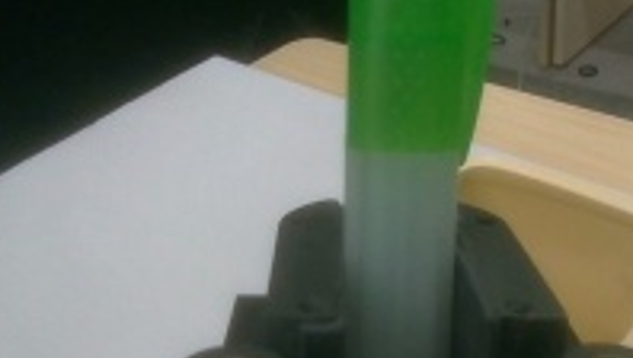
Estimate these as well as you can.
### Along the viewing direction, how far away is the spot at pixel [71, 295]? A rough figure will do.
15 inches

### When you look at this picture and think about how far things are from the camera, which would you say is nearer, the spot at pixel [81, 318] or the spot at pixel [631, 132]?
The spot at pixel [81, 318]

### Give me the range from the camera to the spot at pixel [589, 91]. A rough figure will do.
68 inches

